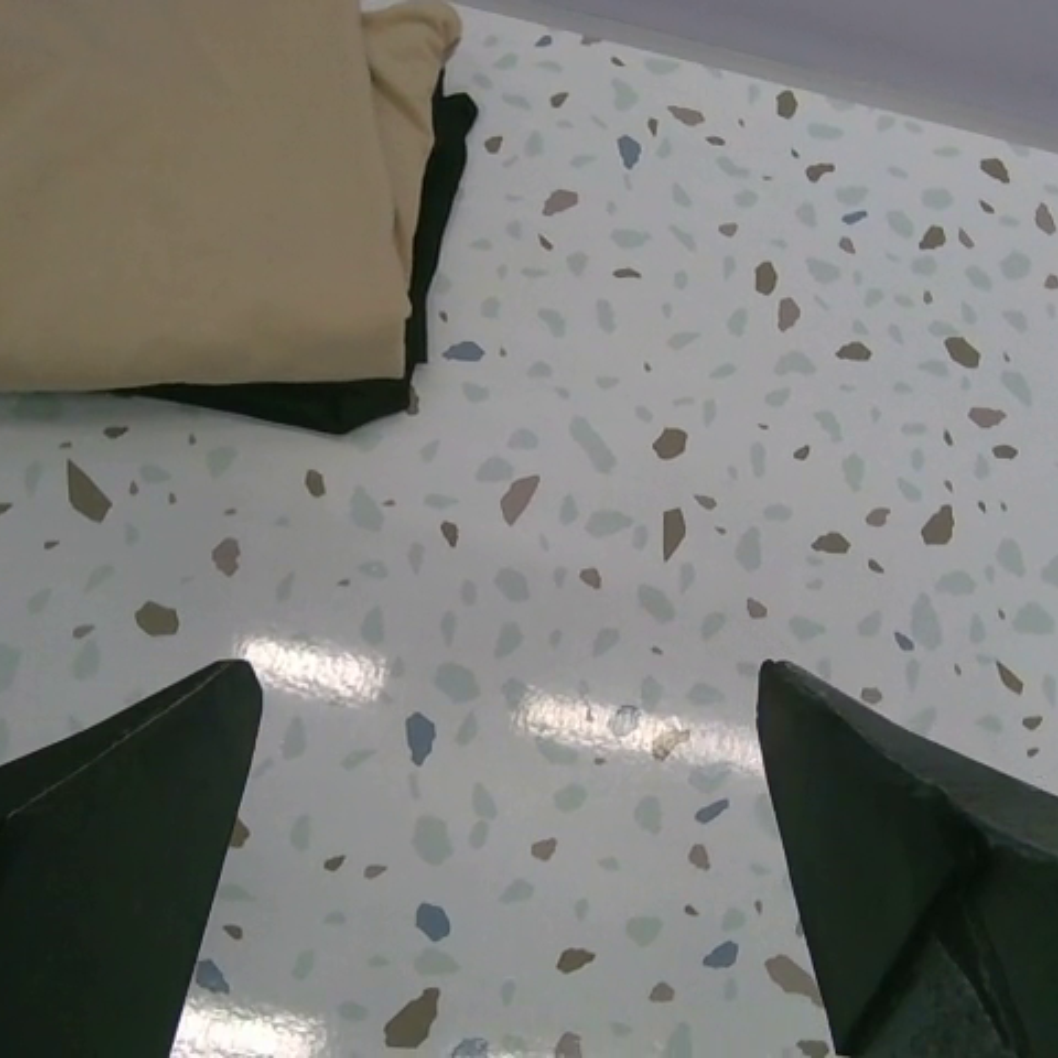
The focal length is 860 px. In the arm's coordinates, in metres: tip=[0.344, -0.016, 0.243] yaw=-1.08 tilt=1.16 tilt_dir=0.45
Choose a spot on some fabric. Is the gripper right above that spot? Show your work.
Fabric: at (80, 203)
Going straight down, the gripper lands at: (469, 763)
Gap right in the image ≈ -0.168 m
Gap up in the image ≈ 0.214 m
Image right, in the arm's axes = (cos(yaw), sin(yaw)) = (cos(-1.08), sin(-1.08)) = (0.471, -0.882)
Image up, in the arm's axes = (-sin(yaw), cos(yaw)) = (0.882, 0.471)
Move = gap right × image right + gap up × image up = -0.168 × (0.471, -0.882) + 0.214 × (0.882, 0.471) = (0.110, 0.249) m
Target = tip + move = (0.344, -0.016) + (0.110, 0.249) = (0.454, 0.233) m
Length of the move = √(0.110² + 0.249²) = 0.272 m
Lined up (within 0.02 m)? 0.272 ≥ 0.02, so no
